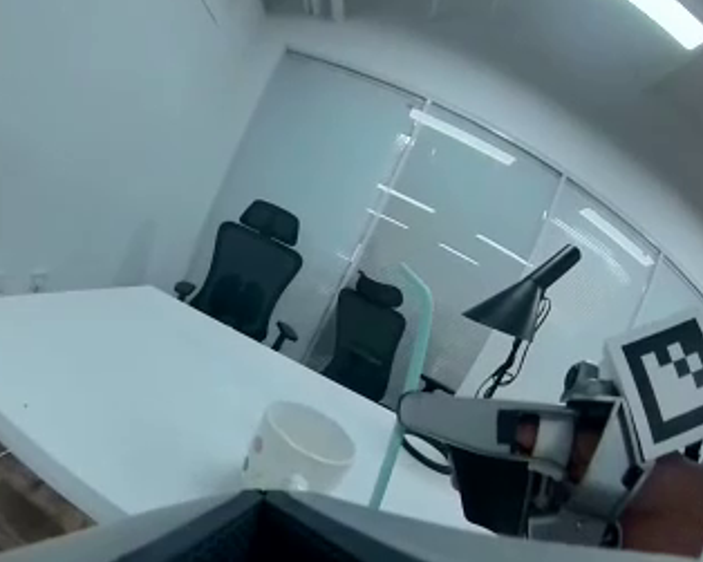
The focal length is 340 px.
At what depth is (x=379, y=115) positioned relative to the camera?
2250mm

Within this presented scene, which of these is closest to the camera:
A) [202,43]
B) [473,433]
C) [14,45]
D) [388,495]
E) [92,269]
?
[473,433]

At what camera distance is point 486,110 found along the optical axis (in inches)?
88.04

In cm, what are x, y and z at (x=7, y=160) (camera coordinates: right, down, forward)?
(-119.6, -50.2, 80.7)

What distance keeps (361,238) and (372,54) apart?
1306 mm

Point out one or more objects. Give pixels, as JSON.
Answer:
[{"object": "cup", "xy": [298, 448]}]

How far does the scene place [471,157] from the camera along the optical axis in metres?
2.235

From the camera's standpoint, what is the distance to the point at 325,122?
2.249 m

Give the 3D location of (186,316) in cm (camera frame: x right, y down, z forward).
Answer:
(-35.7, 7.5, 67.6)

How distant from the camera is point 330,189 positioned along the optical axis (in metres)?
2.258

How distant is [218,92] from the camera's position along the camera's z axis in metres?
2.037

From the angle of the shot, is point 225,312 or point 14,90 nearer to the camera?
point 14,90

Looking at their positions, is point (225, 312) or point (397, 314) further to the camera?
point (397, 314)

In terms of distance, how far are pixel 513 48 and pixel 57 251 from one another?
313.8cm

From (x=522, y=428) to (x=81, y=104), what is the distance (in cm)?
170.6

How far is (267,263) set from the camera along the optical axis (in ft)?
5.863

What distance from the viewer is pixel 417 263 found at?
2.222m

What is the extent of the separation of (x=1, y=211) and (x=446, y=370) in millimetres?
2512
